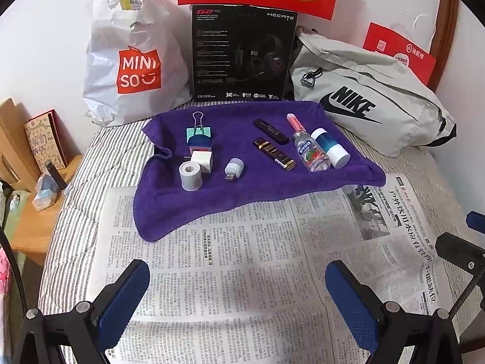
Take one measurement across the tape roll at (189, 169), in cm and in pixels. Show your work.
Real size ≈ 2.8 cm
Edges: (180, 177), (201, 174)
Apparent size = √((201 - 180)² + (177 - 174)²) = 21 px
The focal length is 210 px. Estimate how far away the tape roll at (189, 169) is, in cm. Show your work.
Distance from the camera = focal length × real size / apparent size = 210 × 2.8 / 21 = 28.0 cm
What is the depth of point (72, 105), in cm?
46.0
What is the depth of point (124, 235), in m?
0.246
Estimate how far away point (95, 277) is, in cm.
20.8
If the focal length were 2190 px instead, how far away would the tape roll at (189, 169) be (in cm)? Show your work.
Distance from the camera = focal length × real size / apparent size = 2190 × 2.8 / 21 = 292.0 cm
